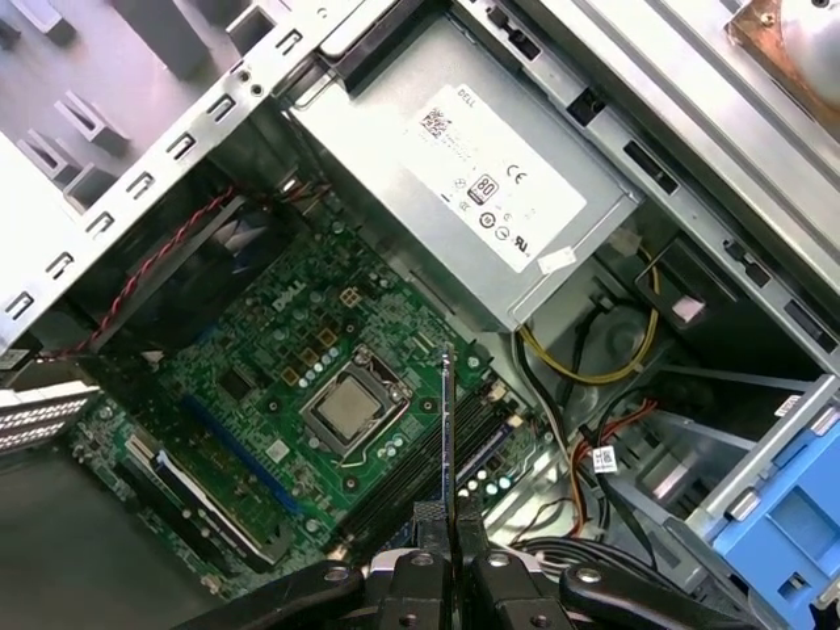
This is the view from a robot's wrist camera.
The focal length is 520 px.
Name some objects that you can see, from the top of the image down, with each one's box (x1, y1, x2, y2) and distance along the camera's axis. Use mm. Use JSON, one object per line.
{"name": "black cooling fan", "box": [71, 196, 291, 352], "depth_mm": 249}
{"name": "green expansion card", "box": [71, 219, 539, 597], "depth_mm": 356}
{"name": "yellow cable", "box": [518, 248, 662, 386], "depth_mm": 339}

